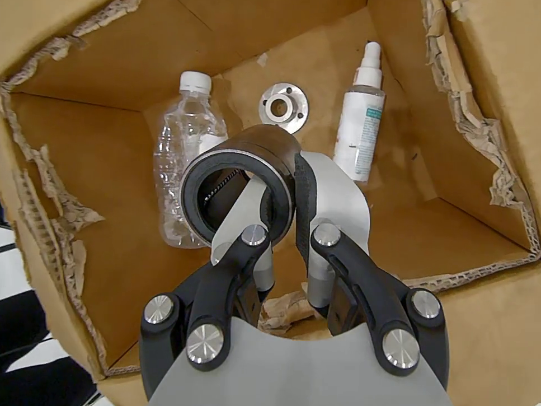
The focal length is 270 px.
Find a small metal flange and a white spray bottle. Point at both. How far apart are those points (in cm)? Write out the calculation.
Small metal flange: pixel (282, 104), depth: about 30.4 cm
White spray bottle: pixel (362, 122), depth: about 25.4 cm
Offset across the image: about 8.5 cm
Depth offset = 30.4 - 25.4 = 5.0 cm
Total distance = sqrt(offset across the image^2 + depth offset^2) = sqrt(8.5^2 + 5.0^2) = 9.9 cm
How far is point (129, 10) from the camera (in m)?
0.176
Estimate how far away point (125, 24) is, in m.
0.187
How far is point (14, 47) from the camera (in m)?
0.183
